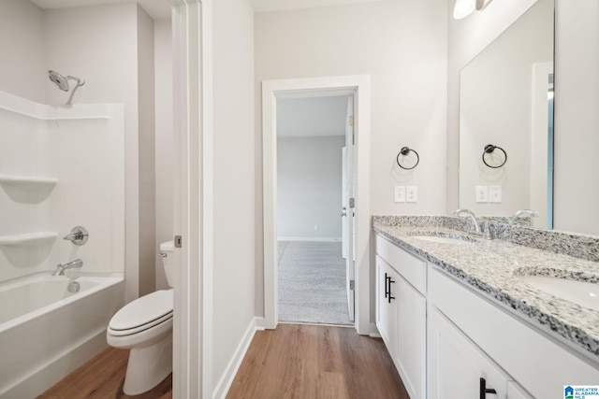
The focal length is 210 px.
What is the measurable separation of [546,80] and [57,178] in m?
3.30

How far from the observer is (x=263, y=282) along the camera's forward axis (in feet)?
5.90

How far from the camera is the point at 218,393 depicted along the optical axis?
1115mm

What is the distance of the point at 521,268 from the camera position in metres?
0.71

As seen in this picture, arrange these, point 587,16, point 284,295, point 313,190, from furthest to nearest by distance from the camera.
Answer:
point 313,190 → point 284,295 → point 587,16

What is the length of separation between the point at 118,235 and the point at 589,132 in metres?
2.85

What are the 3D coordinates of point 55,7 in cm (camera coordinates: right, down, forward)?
(-208, -164, 178)

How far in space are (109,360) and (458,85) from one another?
319 cm

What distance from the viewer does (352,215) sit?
1.94 m

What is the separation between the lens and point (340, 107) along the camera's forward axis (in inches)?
140

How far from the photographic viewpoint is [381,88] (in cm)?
171

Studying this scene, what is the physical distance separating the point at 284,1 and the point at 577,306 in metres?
2.31

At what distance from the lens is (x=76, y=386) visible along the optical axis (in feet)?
4.07

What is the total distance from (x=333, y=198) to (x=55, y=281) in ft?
15.0

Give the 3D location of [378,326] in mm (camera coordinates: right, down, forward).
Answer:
(588, 946, 1552)

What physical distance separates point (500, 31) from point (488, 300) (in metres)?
1.58

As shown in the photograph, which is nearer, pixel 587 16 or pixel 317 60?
pixel 587 16

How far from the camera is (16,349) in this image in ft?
3.68

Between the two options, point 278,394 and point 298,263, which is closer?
point 278,394

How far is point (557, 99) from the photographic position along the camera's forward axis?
902 mm

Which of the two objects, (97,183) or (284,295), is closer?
(97,183)

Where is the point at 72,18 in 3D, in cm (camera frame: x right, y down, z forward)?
(-195, -156, 179)

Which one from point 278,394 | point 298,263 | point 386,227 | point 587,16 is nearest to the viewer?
point 587,16
